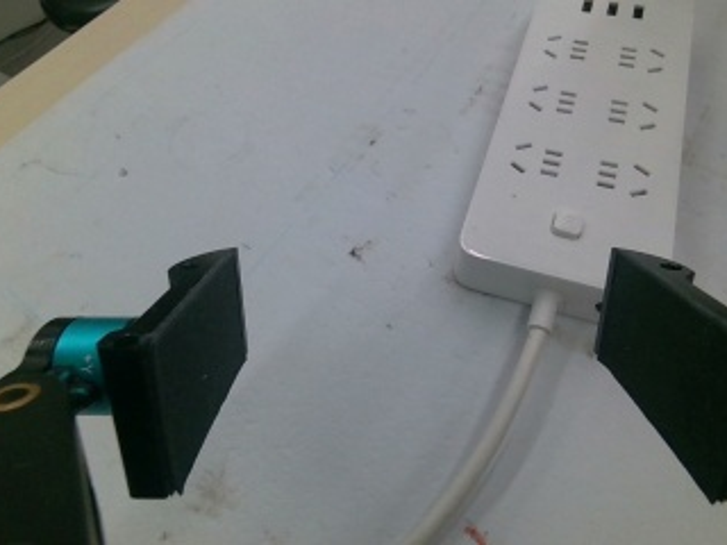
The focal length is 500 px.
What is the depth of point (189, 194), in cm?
28.0
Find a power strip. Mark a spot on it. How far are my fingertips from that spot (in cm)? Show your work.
Where the fingertips would meet: at (419, 305), depth ≈ 11.4 cm
Power strip: at (575, 194), depth ≈ 22.2 cm
Ahead = object depth - fingertip depth = 22.2 - 11.4 = 10.8 cm
Right of the fingertips ≈ 8.0 cm
Down from the fingertips ≈ -4.3 cm
Straight-line distance = √(ahead² + right² + down²) = √(10.8² + 8.0² + (-4.3)²) = 14.1 cm
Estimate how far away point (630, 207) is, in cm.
21.6
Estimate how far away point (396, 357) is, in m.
0.221
